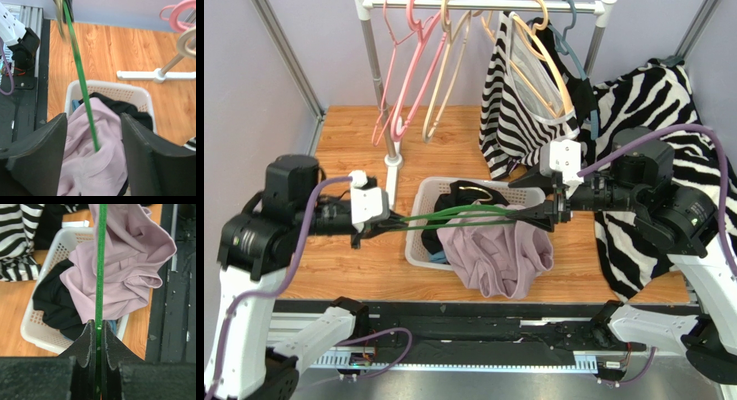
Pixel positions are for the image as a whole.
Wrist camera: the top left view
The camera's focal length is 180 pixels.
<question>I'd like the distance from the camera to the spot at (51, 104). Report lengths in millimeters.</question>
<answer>591 mm</answer>
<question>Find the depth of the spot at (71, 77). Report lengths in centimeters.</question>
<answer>65.3 cm</answer>
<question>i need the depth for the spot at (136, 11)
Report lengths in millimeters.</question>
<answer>818 mm</answer>
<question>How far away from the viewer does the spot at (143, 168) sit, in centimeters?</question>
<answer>8.5 cm</answer>
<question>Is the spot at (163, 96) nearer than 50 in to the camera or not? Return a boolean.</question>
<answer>true</answer>
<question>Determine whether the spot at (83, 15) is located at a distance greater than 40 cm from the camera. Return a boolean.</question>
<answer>true</answer>
